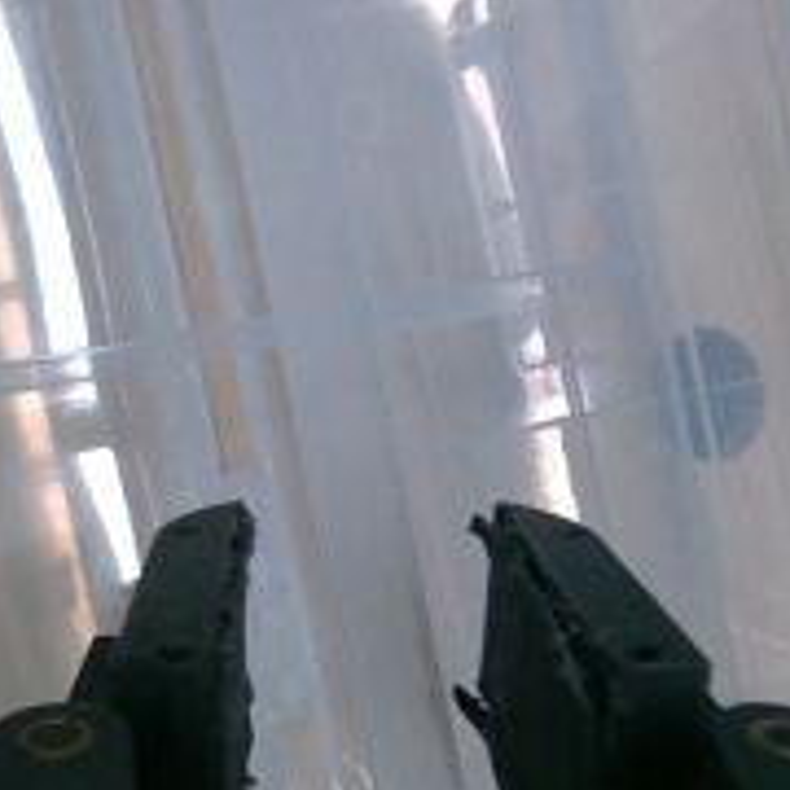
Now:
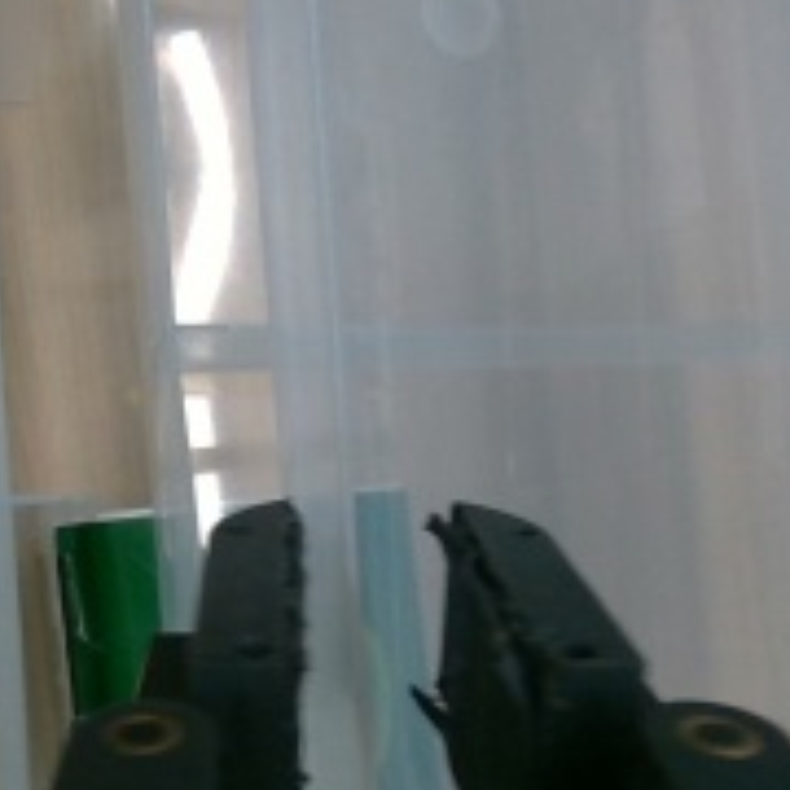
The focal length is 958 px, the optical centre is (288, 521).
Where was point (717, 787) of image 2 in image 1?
on the gripper
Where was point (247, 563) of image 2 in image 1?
on the gripper
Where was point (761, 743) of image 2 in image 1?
on the gripper
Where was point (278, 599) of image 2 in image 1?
on the gripper
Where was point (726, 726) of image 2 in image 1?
on the gripper
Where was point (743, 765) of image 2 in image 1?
on the gripper
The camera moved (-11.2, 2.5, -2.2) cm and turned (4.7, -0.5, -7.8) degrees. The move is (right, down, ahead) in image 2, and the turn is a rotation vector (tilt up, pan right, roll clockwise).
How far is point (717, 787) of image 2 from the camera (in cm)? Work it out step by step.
Match in image 1: it moves with the camera, so can't triangulate
Depth by eye ≈ 6.4 cm
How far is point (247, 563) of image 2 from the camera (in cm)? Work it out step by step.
Match in image 1: it moves with the camera, so can't triangulate
Depth by eye ≈ 9.8 cm
